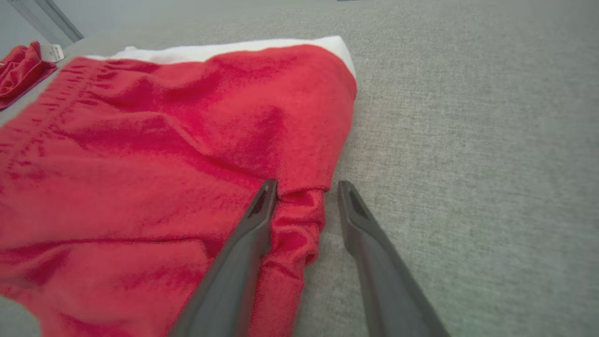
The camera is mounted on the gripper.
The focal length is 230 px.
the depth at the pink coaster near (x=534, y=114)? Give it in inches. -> Not in the image
